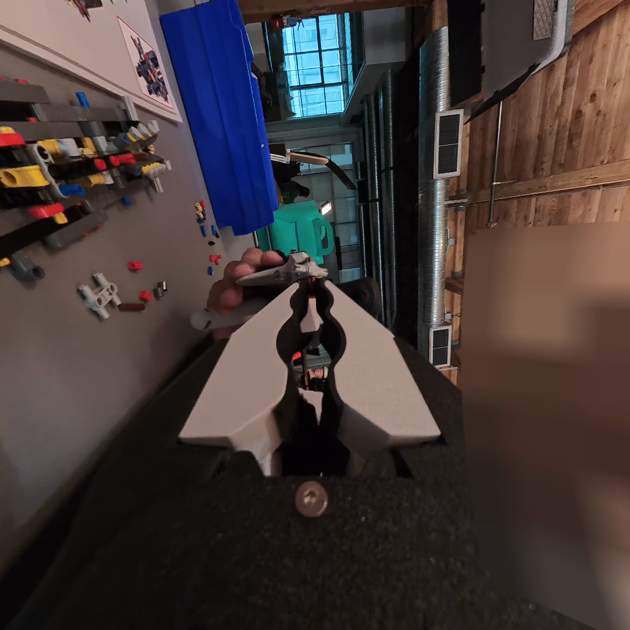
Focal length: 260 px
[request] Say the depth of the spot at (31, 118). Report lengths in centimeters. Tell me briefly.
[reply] Somewhere near 13.9 cm.
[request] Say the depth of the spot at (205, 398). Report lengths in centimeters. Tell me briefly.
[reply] Somewhere near 7.4 cm.
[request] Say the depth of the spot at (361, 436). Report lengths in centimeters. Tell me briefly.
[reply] Somewhere near 6.8 cm.
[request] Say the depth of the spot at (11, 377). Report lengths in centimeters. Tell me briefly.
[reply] Somewhere near 12.1 cm.
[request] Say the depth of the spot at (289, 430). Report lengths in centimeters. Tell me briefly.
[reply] Somewhere near 7.3 cm.
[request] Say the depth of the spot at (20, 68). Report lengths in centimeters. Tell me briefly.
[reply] Somewhere near 14.6 cm.
